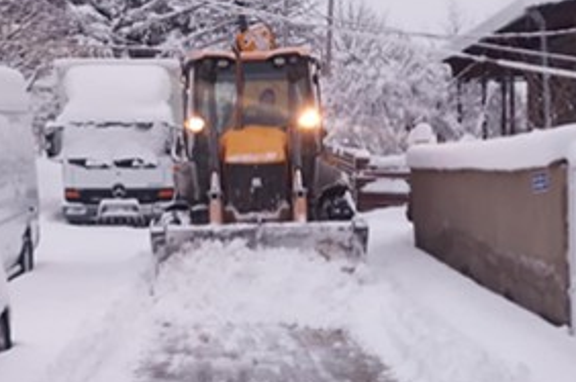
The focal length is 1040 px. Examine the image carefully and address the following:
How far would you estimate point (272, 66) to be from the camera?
49.2 feet

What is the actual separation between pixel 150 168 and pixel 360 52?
31642 millimetres

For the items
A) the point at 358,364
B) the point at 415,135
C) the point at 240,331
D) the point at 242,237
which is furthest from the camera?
the point at 415,135

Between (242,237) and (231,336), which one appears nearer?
(231,336)

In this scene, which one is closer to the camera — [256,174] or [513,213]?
[513,213]

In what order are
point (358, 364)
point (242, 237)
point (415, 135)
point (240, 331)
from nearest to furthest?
point (358, 364)
point (240, 331)
point (242, 237)
point (415, 135)

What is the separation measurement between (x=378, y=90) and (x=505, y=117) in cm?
2445

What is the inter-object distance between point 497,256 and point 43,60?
1210 inches

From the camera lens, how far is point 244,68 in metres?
15.0

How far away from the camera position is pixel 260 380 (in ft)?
27.5

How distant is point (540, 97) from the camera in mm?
23953

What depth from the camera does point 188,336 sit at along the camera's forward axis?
10420 millimetres

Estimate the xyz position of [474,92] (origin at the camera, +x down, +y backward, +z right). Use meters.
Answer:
(-4.94, -52.80, 9.42)

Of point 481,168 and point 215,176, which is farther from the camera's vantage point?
point 215,176

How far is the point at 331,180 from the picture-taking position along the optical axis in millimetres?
15125

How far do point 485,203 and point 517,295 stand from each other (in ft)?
5.40

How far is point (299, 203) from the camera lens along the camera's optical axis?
46.7ft

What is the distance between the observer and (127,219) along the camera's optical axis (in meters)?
23.1

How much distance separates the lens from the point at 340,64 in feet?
170

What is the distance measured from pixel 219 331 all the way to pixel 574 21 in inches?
615

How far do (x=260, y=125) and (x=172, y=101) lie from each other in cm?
880

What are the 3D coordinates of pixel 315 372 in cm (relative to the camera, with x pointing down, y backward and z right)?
(152, -867, 23)

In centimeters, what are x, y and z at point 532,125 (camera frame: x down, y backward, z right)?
(-152, -2441, 569)
